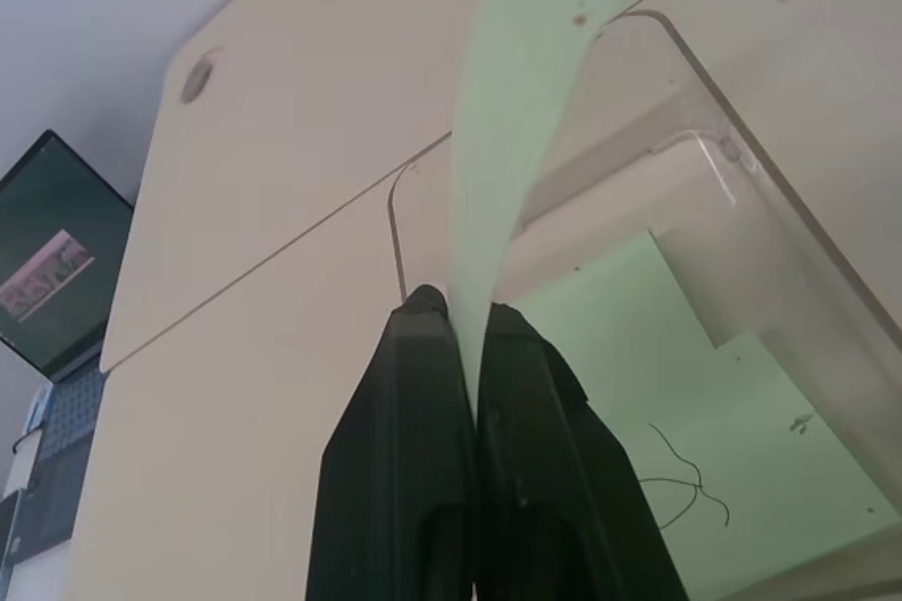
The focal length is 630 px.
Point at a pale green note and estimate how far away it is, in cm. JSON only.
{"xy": [619, 319], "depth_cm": 21.1}
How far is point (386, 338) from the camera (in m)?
0.075
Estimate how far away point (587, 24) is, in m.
0.066
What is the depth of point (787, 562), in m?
0.151
